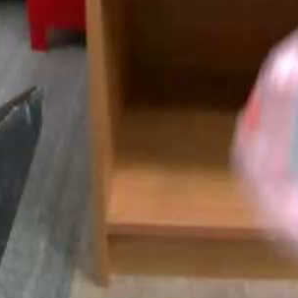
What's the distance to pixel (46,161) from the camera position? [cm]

72.8 centimetres

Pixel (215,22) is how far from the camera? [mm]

747 millimetres

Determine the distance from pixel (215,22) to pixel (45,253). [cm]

36.2 centimetres

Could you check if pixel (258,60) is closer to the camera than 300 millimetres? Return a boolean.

false

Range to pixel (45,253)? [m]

0.606 metres

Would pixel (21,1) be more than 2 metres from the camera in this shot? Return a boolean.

false

